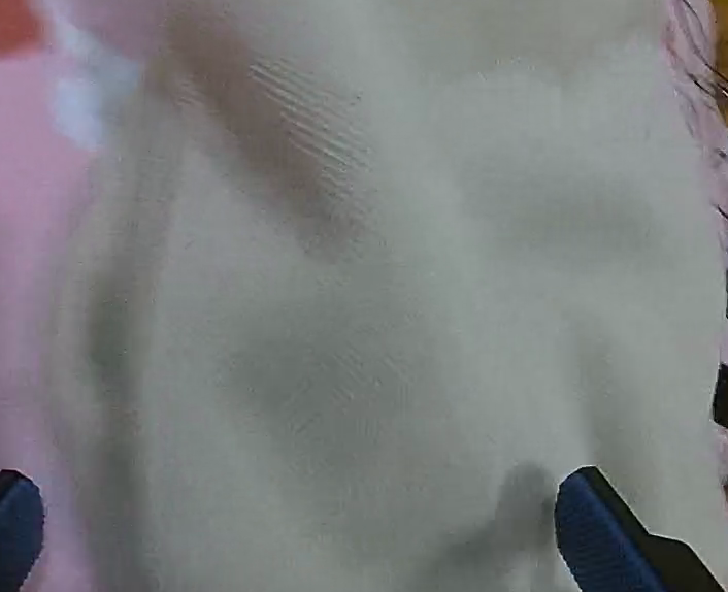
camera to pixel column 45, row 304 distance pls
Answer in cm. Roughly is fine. 11 cm
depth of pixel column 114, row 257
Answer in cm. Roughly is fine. 12 cm
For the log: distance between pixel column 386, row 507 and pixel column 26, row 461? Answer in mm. 68 mm
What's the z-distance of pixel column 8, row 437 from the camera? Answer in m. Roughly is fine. 0.10 m
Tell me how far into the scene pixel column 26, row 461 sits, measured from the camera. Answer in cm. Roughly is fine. 10 cm
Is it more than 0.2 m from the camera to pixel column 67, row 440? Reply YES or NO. NO
